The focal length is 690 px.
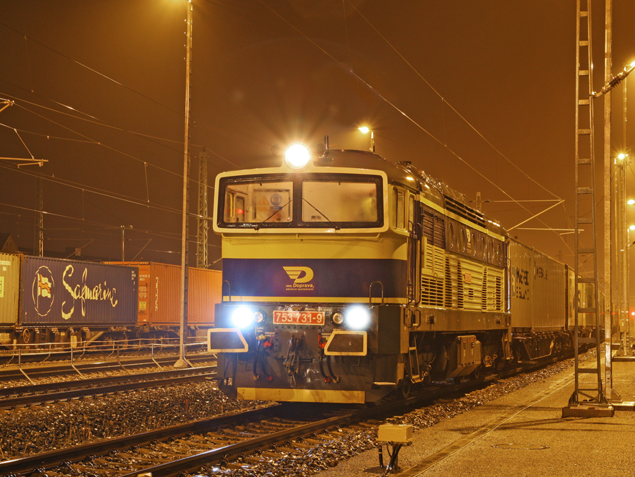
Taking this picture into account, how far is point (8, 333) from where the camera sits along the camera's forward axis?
25.6 meters

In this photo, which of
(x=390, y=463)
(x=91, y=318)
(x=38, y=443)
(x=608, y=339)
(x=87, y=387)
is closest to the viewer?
(x=390, y=463)

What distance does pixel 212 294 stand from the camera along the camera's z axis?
35.8 m

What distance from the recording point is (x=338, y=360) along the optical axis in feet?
31.6

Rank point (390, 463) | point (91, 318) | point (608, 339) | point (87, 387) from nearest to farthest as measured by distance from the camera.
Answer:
point (390, 463)
point (608, 339)
point (87, 387)
point (91, 318)

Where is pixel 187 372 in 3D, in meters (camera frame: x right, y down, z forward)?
(-3.69, 3.82, 19.74)

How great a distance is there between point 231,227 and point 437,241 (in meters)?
3.64

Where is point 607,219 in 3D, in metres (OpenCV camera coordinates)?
(5.27, -0.35, 12.61)

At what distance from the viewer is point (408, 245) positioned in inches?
407

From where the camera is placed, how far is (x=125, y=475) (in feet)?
21.6

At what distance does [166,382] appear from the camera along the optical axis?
1568cm

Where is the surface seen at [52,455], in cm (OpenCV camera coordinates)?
(-284, 232, 744)

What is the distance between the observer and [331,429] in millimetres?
9625

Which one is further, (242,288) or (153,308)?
(153,308)

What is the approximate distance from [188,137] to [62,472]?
50.2ft

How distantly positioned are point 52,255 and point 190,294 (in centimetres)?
4356

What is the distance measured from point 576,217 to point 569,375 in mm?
9012

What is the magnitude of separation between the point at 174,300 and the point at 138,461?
2628 cm

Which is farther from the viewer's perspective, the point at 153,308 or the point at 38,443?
the point at 153,308

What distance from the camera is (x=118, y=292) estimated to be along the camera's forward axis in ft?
99.5

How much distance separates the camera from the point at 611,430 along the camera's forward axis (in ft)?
31.7

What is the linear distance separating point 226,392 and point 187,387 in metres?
4.81

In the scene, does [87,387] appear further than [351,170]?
Yes
